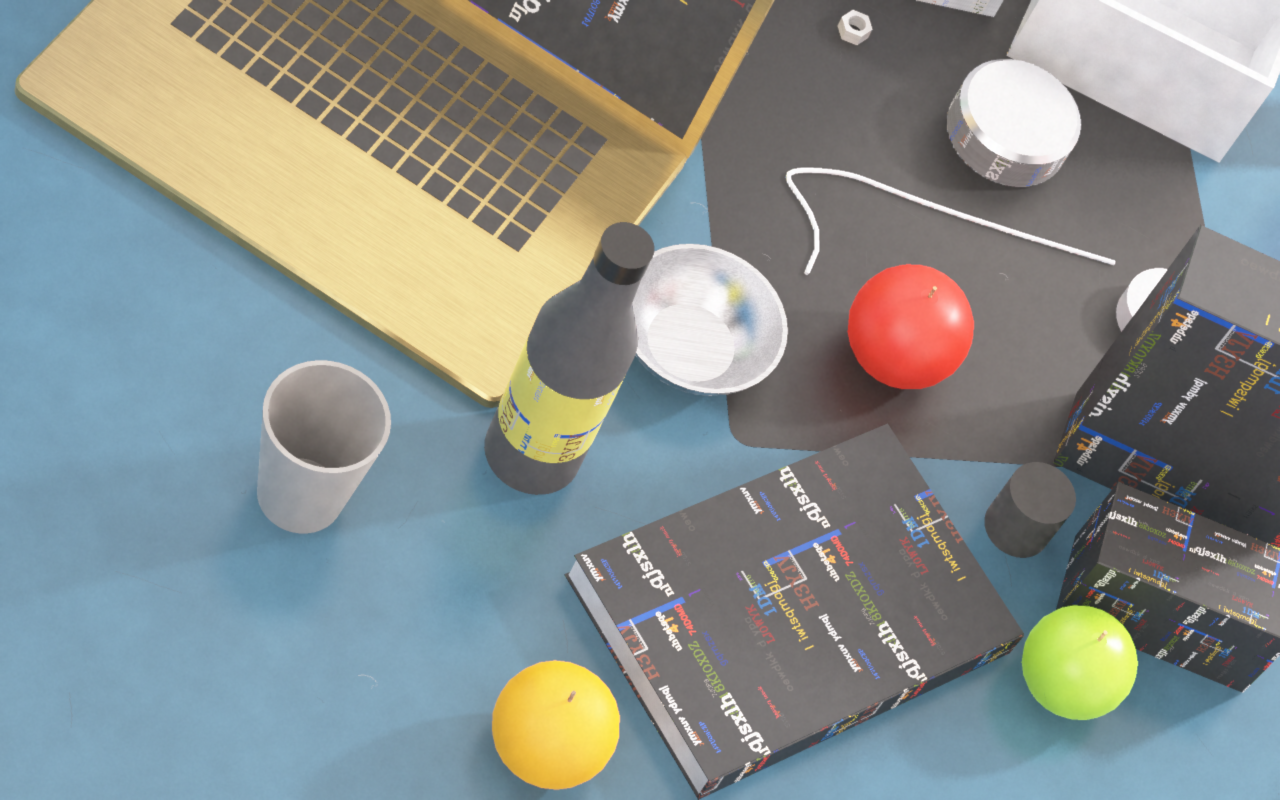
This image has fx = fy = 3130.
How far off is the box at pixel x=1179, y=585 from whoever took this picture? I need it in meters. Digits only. 1.9
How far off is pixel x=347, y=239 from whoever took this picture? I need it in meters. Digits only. 1.9
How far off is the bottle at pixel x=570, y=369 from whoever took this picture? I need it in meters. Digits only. 1.8
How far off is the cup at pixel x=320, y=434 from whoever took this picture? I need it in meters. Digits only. 1.8
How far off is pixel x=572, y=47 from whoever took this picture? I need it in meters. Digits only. 2.0
